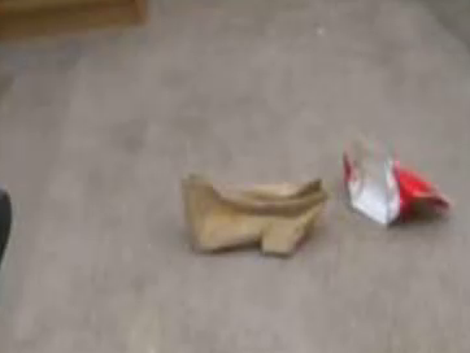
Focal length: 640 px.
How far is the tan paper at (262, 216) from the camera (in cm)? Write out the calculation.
Real size ≈ 17.1 cm
Opposite edges: (185, 214), (318, 218)
Apparent size = √((318 − 185)² + (218 − 214)²) = 133 px
Depth = focal length × real size ÷ apparent size = 640 × 17.1 ÷ 133 = 82.3 cm
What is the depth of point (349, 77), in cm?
119.9
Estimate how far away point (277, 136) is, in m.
1.043
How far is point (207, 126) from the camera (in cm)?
110.0
